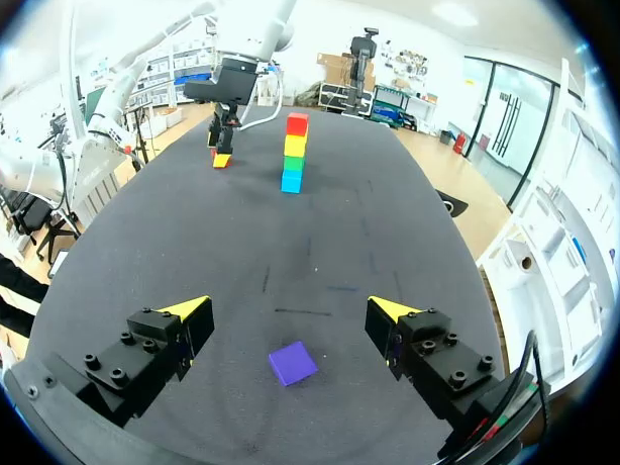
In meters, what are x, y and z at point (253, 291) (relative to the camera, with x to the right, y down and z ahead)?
(-0.059, 0.064, 0.217)

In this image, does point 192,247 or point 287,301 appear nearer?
point 287,301

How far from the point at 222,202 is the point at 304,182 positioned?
0.485 feet

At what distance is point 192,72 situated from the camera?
10.517 feet

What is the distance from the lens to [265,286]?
0.224 metres

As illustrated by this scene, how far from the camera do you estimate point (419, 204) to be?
1.270 feet

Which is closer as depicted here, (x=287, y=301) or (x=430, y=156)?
(x=287, y=301)

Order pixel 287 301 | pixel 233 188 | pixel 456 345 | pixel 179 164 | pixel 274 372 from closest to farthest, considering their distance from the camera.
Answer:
pixel 456 345
pixel 274 372
pixel 287 301
pixel 233 188
pixel 179 164

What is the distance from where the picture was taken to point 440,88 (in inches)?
131.15

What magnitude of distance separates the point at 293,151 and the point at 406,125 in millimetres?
4646

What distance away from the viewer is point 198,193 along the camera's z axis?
317mm

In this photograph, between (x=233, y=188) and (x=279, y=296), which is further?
(x=233, y=188)

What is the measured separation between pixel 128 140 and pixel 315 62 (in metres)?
4.174

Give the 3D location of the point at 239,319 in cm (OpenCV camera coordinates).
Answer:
(-6.9, 8.8, 19.2)

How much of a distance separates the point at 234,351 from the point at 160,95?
5.722 m

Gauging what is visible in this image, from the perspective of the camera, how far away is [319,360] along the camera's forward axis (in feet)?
0.578

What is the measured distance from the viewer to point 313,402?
0.477 feet

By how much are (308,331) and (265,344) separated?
45 mm

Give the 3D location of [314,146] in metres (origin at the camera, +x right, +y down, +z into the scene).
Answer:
(0.013, -0.213, 0.498)

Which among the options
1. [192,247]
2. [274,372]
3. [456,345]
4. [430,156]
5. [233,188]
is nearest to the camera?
[456,345]

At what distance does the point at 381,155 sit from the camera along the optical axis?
0.528 meters

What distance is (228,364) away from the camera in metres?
0.158

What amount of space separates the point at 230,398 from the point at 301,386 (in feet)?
0.212
